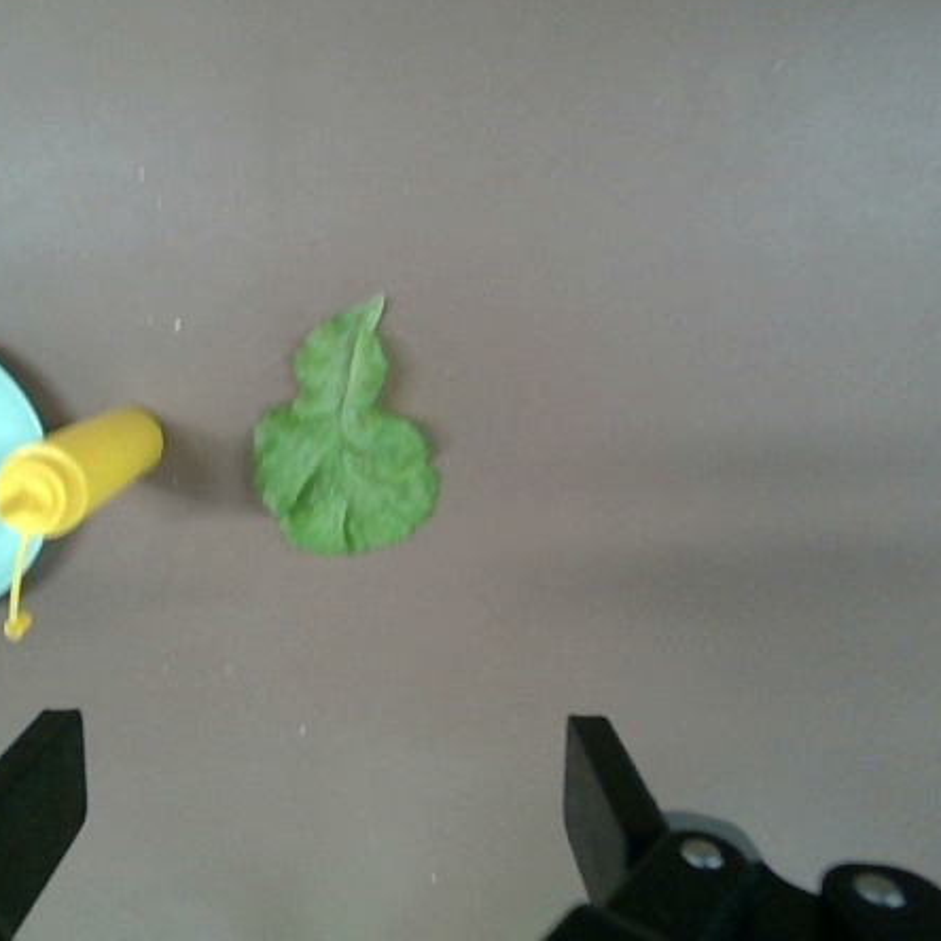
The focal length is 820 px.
Which horizontal and vertical shift centers the end effector on the yellow squeeze bottle at pixel x=64, y=475?
14.5 centimetres to the left, then 1.3 centimetres up.
Are my finger tips less than 20 centimetres off from the leaf at pixel x=346, y=480? True or false?
False.
Given the gripper's current pointing direction, how far ahead of the fingertips is the yellow squeeze bottle at pixel x=64, y=475?
24.2 centimetres.
